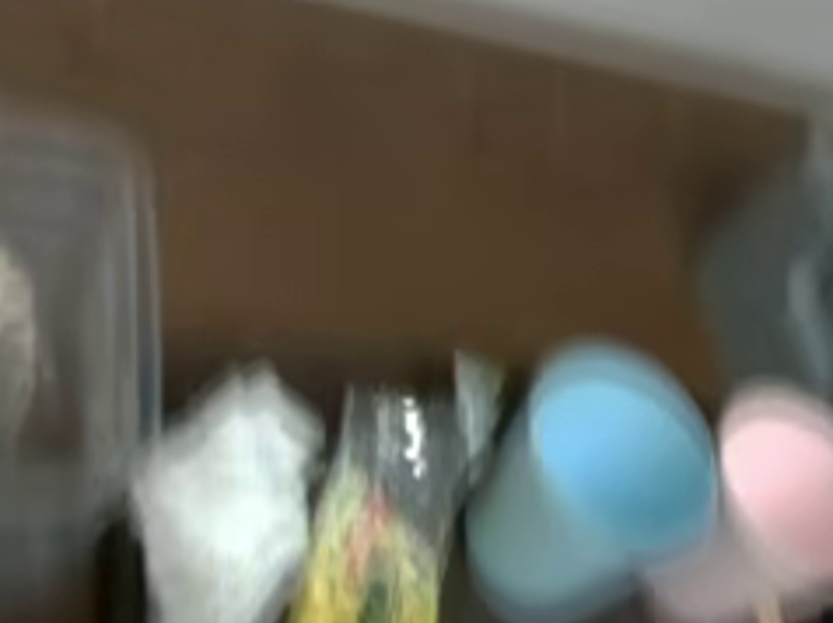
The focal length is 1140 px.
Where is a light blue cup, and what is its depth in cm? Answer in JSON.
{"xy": [551, 530], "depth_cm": 39.7}
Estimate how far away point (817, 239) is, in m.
0.524
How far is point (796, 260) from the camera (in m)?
0.535
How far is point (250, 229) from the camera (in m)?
0.508
